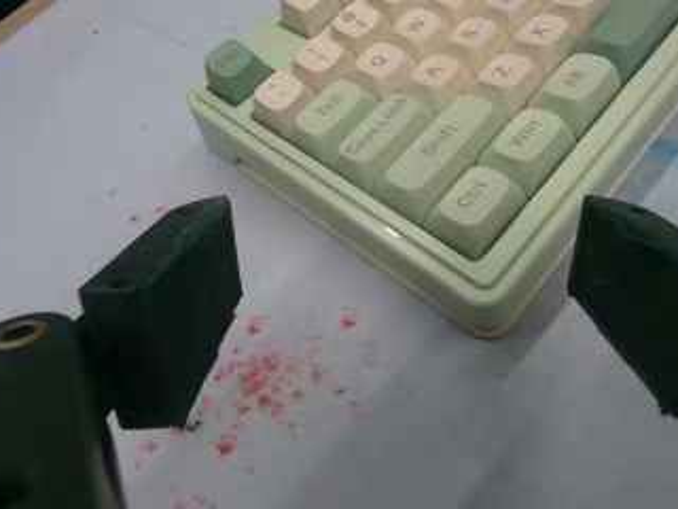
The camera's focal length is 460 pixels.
Input: In this picture, how far from the camera is the keyboard? In cm, please.
Output: 13.6 centimetres.
Input: What does the Ctrl key seen at (469, 217) measure across? In cm, please.
Output: 2.2 centimetres.
